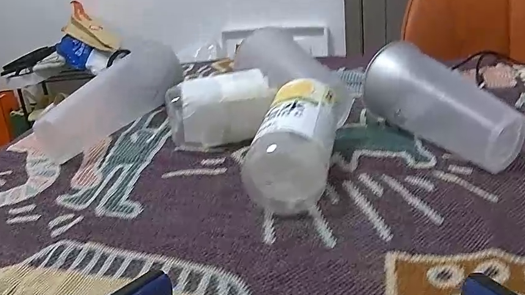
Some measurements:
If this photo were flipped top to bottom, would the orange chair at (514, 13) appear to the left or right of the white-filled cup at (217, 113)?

right

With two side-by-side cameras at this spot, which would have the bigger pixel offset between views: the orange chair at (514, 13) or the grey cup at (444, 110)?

the grey cup

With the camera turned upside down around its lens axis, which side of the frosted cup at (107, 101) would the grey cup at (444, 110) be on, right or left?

left

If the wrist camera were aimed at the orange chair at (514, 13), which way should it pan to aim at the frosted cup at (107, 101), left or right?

left

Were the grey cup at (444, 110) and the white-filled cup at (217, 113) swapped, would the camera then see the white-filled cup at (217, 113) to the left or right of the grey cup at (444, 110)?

right

